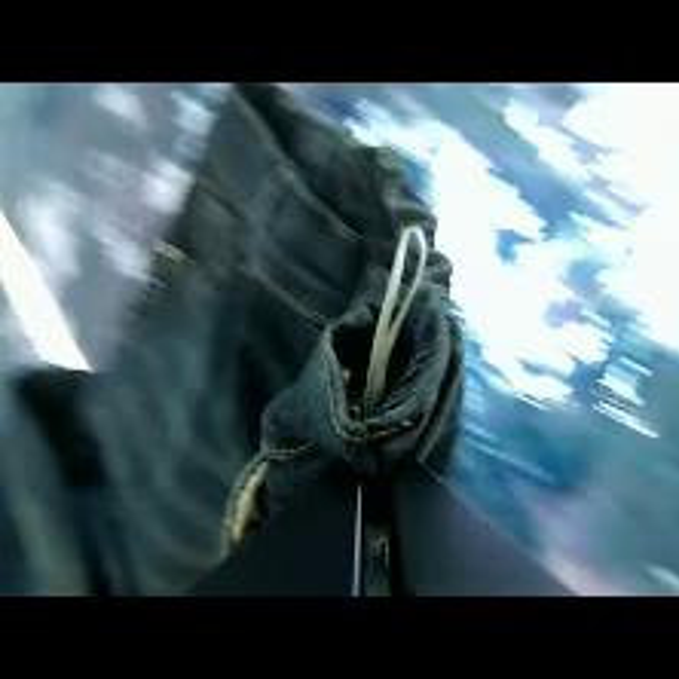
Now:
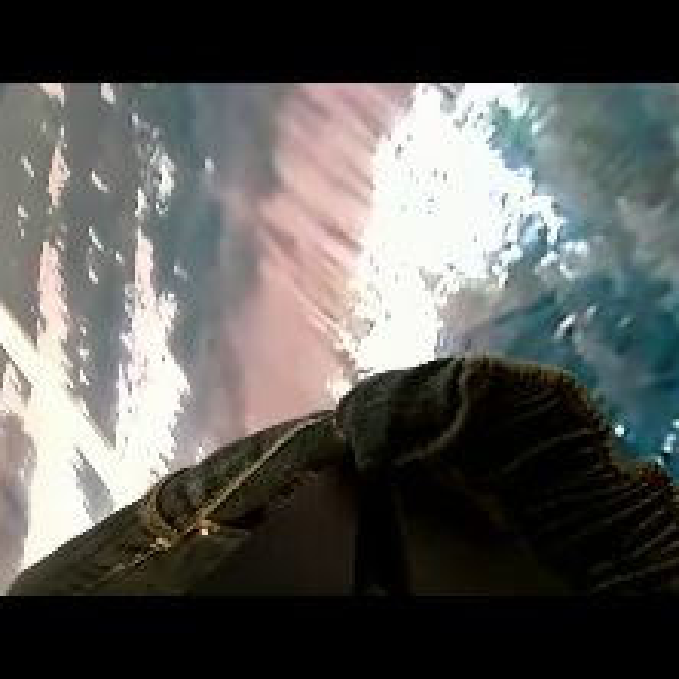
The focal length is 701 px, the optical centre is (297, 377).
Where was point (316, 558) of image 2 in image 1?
on the gripper
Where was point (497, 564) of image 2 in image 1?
on the gripper
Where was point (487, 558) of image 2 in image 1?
on the gripper
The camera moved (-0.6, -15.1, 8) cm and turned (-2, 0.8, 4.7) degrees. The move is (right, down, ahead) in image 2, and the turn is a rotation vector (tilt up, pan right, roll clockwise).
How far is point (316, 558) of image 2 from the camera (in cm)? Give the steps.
In image 1: it moves with the camera, so can't triangulate
Depth ~ 10.7 cm
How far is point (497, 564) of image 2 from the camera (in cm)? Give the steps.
In image 1: it moves with the camera, so can't triangulate
Depth ~ 10.5 cm
